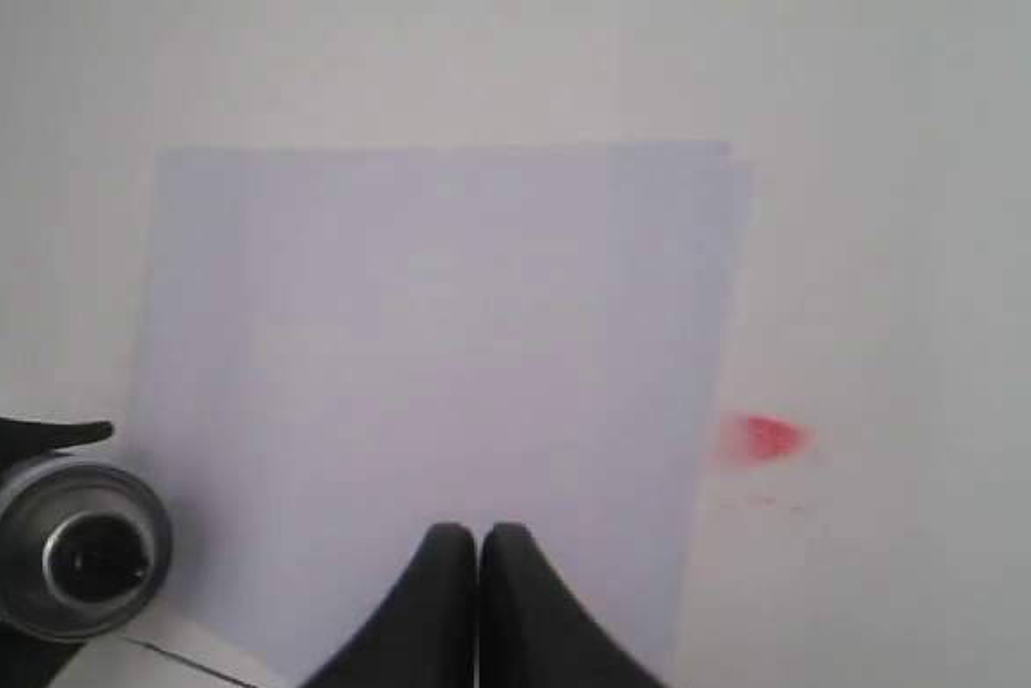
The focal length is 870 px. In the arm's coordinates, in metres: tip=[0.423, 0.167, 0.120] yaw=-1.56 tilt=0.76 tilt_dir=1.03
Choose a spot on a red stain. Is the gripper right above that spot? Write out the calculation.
Red stain: at (761, 437)
Going straight down, the gripper lands at: (789, 530)
Gap right in the picture ~ -0.008 m
Gap up in the picture ~ 0.024 m
Picture right, in the arm's axes = (cos(yaw), sin(yaw)) = (cos(-1.56), sin(-1.56)) = (0.011, -1.000)
Picture up, in the arm's axes = (-sin(yaw), cos(yaw)) = (1.000, 0.011)
Move = gap right * picture right + gap up * picture up = -0.008 * (0.011, -1.000) + 0.024 * (1.000, 0.011) = (0.024, 0.008) m
Target = tip + move = (0.423, 0.167) + (0.024, 0.008) = (0.447, 0.175) m
Length of the move = sqrt(0.024**2 + 0.008**2) = 0.025 m
Lined up (within 0.02 m)? 0.025 >= 0.02, so no
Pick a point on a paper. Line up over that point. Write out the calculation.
Paper: at (428, 336)
Going straight down, the gripper lands at: (789, 530)
Gap right in the picture ~ -0.126 m
Gap up in the picture ~ 0.054 m
Picture right, in the arm's axes = (cos(yaw), sin(yaw)) = (cos(-1.56), sin(-1.56)) = (0.011, -1.000)
Picture up, in the arm's axes = (-sin(yaw), cos(yaw)) = (1.000, 0.011)
Move = gap right * picture right + gap up * picture up = -0.126 * (0.011, -1.000) + 0.054 * (1.000, 0.011) = (0.053, 0.127) m
Target = tip + move = (0.423, 0.167) + (0.053, 0.127) = (0.476, 0.294) m
Length of the move = sqrt(0.053**2 + 0.127**2) = 0.138 m
Already lined up (within 0.02 m)? 0.138 >= 0.02, so no
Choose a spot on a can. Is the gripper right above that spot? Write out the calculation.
Can: at (4, 529)
Going straight down, the gripper lands at: (789, 530)
Gap right in the picture ~ -0.227 m
Gap up in the picture ~ -0.013 m
Picture right, in the arm's axes = (cos(yaw), sin(yaw)) = (cos(-1.56), sin(-1.56)) = (0.011, -1.000)
Picture up, in the arm's axes = (-sin(yaw), cos(yaw)) = (1.000, 0.011)
Move = gap right * picture right + gap up * picture up = -0.227 * (0.011, -1.000) + (-0.013) * (1.000, 0.011) = (-0.015, 0.227) m
Target = tip + move = (0.423, 0.167) + (-0.015, 0.227) = (0.408, 0.394) m
Length of the move = sqrt((-0.015)**2 + 0.227**2) = 0.227 m
Lined up (within 0.02 m)? 0.227 >= 0.02, so no
